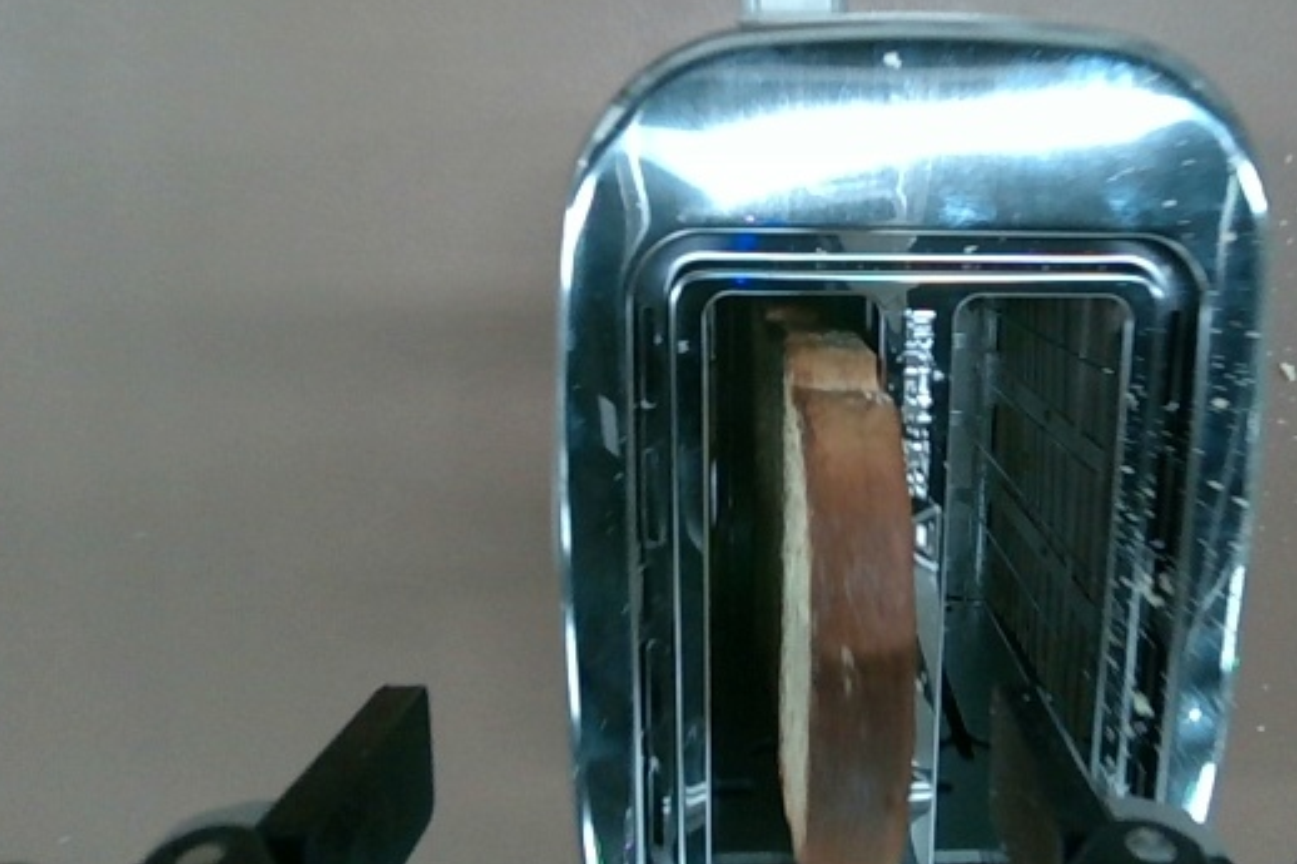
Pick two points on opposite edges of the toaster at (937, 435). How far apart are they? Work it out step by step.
Physical size ≈ 15.0 cm
Edges: (559, 425), (1254, 444)
Size in the image = √((1254 - 559)² + (444 - 425)²) = 695 px
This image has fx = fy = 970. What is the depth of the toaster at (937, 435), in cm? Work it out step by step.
Depth = focal length × physical size / size in the image = 970 × 15.0 / 695 = 20.9 cm
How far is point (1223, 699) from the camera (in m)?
0.221
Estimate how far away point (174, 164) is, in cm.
36.9
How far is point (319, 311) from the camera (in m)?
0.379
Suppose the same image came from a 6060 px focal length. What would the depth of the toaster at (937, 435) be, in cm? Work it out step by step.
Depth = focal length × physical size / size in the image = 6060 × 15.0 / 695 = 130.8 cm
